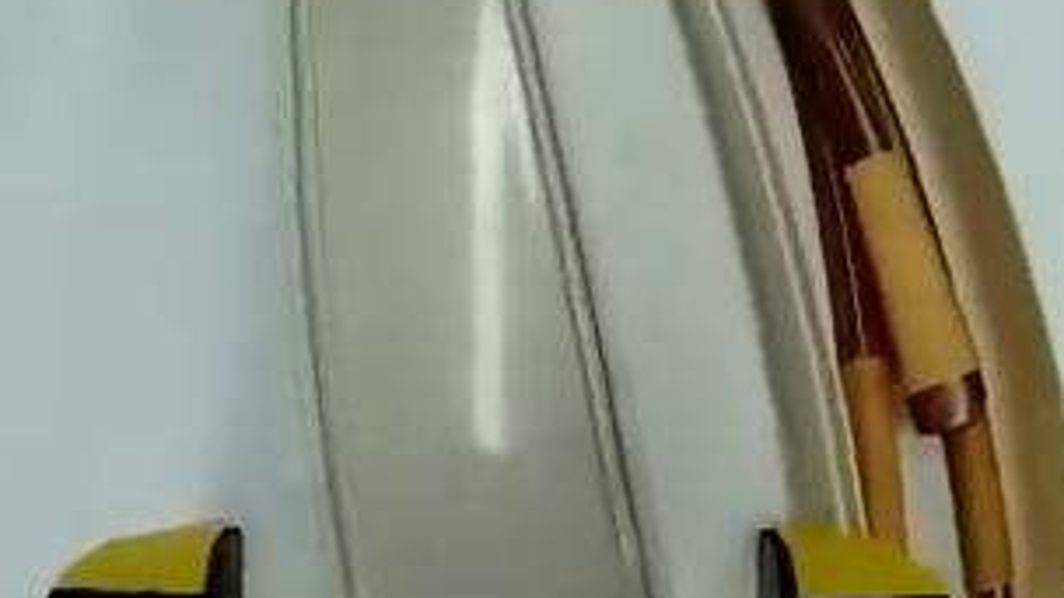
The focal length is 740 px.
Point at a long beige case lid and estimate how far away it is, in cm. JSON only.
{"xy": [470, 459], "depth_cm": 12.6}
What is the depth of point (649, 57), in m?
0.16
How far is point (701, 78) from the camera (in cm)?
15.4
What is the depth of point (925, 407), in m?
0.12
